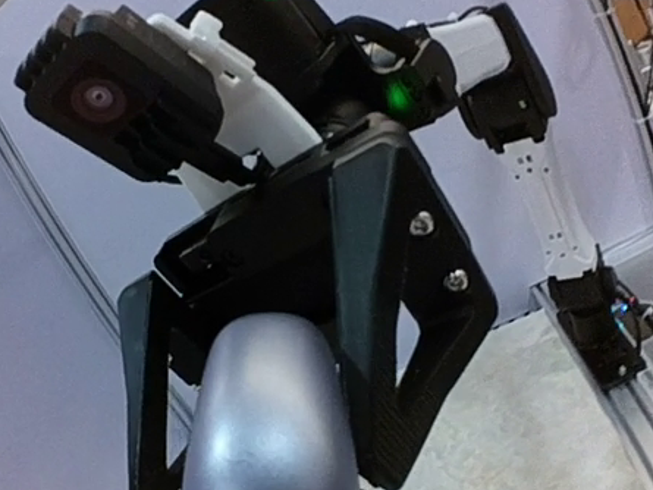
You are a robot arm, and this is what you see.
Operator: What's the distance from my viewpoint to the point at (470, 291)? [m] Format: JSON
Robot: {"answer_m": 0.136}
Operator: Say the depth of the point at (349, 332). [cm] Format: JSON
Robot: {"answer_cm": 10.2}
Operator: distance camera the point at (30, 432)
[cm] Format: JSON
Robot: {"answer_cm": 62.1}
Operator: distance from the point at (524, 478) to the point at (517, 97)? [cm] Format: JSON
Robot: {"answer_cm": 41.4}
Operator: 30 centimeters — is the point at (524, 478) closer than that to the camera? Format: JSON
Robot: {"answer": false}
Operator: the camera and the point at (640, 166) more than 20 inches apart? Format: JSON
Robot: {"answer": true}
